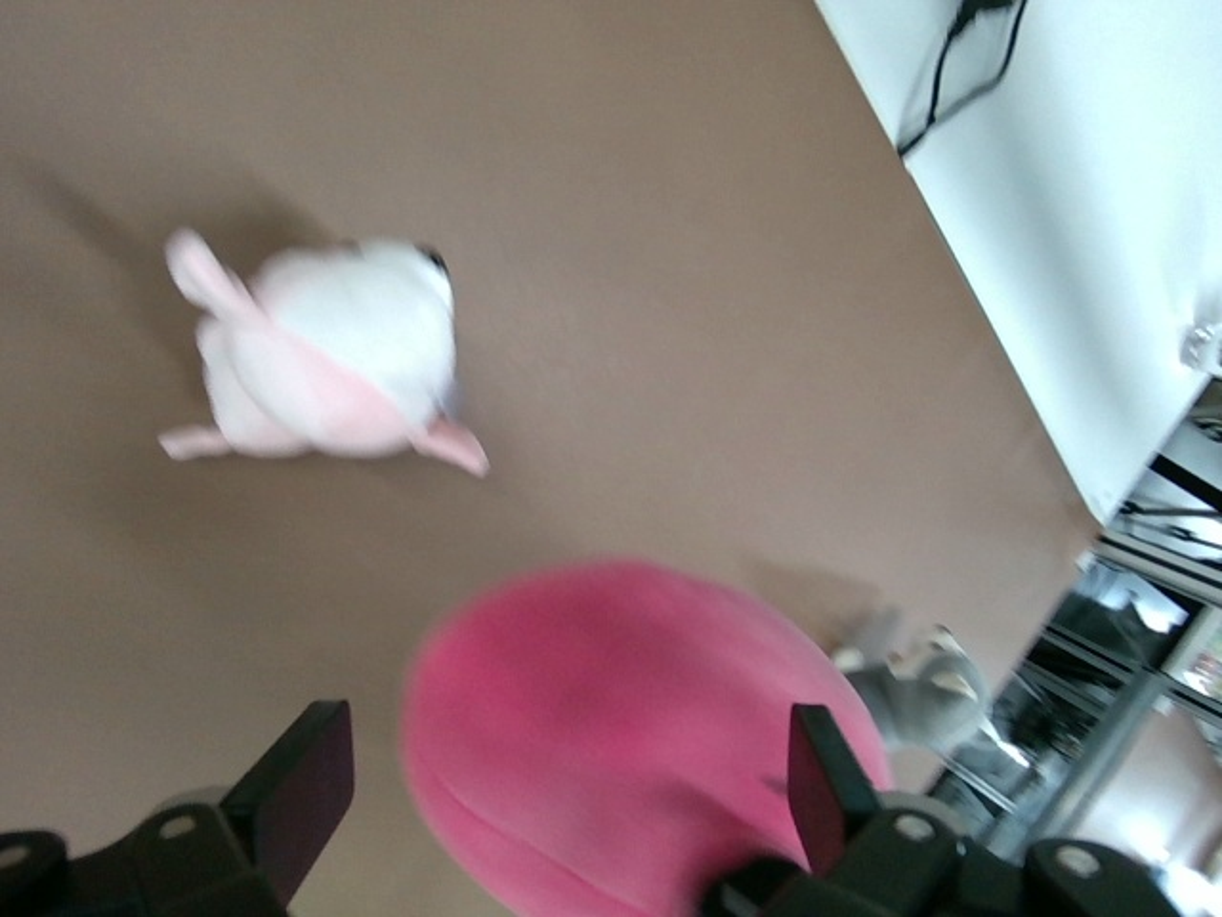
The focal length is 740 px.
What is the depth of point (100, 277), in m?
0.40
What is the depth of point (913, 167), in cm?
68.6
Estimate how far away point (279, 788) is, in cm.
11.9
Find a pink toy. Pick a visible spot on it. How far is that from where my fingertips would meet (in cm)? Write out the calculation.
Where the fingertips would meet: pixel (570, 746), depth ≈ 16.4 cm
Pink toy: pixel (596, 715), depth ≈ 19.7 cm
Forward = object depth − fingertip depth = 19.7 − 16.4 = 3.3 cm
Right of the fingertips ≈ 0.5 cm
Down from the fingertips ≈ 0.4 cm
Distance = √(forward² + right² + down²) = √(3.3² + 0.5² + 0.4²) = 3.4 cm
